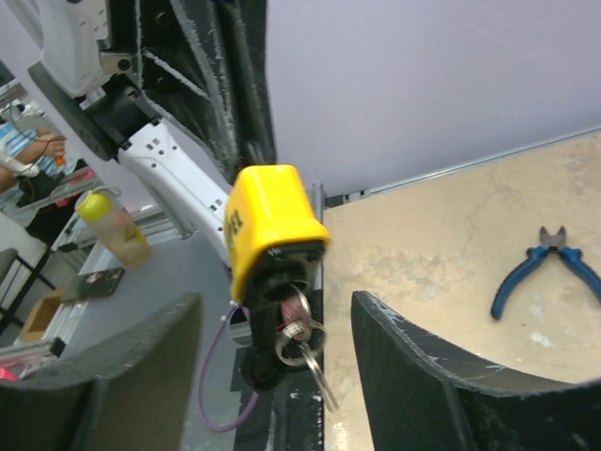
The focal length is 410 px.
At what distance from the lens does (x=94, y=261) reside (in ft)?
3.008

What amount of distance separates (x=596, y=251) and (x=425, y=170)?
328 millimetres

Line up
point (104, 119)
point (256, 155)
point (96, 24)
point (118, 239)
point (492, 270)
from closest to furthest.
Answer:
1. point (256, 155)
2. point (96, 24)
3. point (104, 119)
4. point (492, 270)
5. point (118, 239)

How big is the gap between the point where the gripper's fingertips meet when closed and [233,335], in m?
0.478

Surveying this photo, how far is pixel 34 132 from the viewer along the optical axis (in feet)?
3.525

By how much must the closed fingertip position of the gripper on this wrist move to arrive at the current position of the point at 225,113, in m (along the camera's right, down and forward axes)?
(-0.020, -0.072, 0.013)

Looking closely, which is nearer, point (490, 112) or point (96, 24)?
point (96, 24)

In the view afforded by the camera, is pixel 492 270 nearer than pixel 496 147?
Yes

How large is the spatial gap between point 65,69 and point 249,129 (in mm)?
343

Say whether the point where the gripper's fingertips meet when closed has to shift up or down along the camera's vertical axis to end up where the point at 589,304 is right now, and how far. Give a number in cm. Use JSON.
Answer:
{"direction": "down", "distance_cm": 5.9}

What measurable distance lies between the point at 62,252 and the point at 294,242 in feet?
4.202

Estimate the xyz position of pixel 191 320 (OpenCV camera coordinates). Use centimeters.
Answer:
(-3.4, 2.9, 12.3)

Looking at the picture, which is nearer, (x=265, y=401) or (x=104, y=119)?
(x=104, y=119)

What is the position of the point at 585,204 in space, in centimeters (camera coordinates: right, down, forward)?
(37.8, -2.8, 55.5)

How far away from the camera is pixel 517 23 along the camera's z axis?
606 millimetres

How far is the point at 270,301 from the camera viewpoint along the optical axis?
5.81 inches

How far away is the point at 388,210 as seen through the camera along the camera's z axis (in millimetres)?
691

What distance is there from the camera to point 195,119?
0.616ft

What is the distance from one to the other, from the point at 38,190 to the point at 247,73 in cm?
164.1

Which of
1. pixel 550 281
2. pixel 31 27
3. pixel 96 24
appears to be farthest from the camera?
pixel 31 27

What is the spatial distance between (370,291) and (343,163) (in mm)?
285

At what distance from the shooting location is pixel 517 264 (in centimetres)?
52.7

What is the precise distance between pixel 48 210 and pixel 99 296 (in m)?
0.971

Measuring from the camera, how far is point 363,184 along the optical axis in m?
0.803

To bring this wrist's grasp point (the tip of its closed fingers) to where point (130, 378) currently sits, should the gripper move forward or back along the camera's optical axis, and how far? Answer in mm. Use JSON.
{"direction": "back", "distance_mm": 73}

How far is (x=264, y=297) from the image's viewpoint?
146mm

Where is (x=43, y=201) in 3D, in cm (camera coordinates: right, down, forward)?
(-95.6, -8.9, 146.3)
